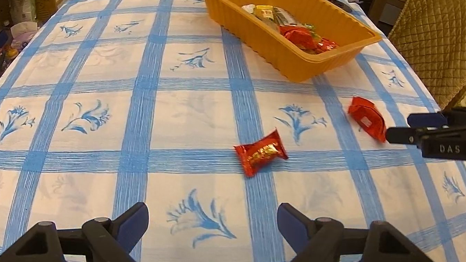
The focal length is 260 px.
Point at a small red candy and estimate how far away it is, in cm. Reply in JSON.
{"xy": [255, 155], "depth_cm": 24.1}
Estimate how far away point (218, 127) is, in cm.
27.4
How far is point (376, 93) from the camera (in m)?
0.342
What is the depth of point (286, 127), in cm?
28.1
